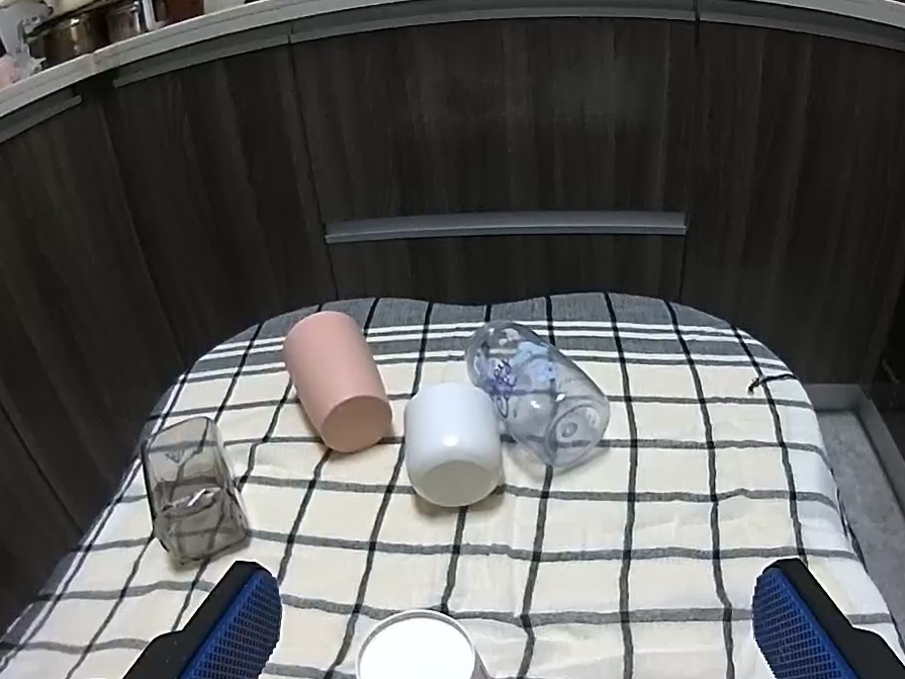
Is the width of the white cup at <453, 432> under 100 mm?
Yes.
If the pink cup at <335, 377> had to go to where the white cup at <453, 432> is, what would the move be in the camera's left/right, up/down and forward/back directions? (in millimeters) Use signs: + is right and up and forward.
97, -37, -57
